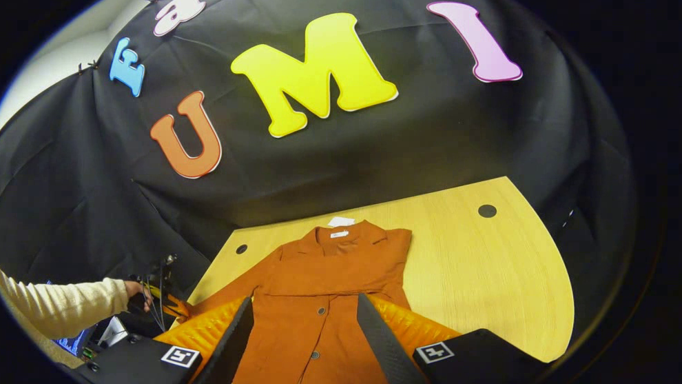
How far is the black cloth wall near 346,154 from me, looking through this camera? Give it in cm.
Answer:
58.6 cm
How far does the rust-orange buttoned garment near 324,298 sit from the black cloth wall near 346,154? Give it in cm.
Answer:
41.1 cm
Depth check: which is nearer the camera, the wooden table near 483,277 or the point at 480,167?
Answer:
the wooden table near 483,277
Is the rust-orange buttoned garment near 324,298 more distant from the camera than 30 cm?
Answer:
yes
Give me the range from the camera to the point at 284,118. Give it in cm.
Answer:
52.9 cm
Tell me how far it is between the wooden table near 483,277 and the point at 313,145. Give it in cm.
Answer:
53.8 cm
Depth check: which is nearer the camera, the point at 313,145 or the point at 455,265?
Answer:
the point at 455,265
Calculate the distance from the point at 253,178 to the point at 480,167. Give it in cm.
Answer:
70.6 cm
